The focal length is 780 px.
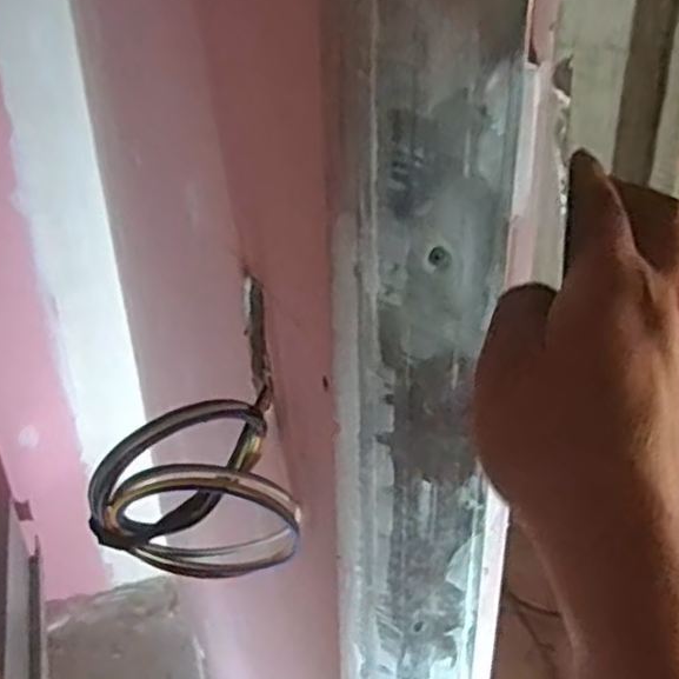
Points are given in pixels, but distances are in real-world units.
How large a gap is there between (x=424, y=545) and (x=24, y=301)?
6.532 feet

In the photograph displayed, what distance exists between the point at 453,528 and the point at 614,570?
0.637ft

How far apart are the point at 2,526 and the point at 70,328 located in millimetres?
666

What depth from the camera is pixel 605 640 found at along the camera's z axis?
8.92 inches

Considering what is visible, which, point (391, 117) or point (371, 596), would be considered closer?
point (391, 117)

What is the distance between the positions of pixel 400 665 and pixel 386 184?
0.897ft

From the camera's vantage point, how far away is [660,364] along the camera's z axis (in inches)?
9.52

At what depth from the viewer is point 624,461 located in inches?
9.07

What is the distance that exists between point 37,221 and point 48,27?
0.439m

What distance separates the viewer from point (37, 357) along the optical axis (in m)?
2.187

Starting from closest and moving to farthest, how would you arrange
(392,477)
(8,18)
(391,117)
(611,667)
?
(611,667) < (391,117) < (392,477) < (8,18)

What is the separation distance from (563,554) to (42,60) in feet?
6.532

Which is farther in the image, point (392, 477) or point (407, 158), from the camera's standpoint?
point (392, 477)

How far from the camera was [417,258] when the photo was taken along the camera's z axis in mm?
362

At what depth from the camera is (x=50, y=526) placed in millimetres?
2273

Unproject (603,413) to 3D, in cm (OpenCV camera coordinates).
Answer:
(7.7, 2.4, 23.7)

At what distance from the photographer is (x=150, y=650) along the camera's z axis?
7.125 feet

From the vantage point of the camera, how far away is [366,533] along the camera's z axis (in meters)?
0.398

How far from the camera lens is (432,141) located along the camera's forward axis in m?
0.346

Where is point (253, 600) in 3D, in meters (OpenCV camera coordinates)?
(-0.233, 0.710, 2.004)

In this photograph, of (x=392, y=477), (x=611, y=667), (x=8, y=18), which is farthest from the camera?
(x=8, y=18)

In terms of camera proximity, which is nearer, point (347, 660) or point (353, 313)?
point (353, 313)

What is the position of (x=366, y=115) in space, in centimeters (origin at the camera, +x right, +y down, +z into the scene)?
(0.9, -8.3, 33.2)
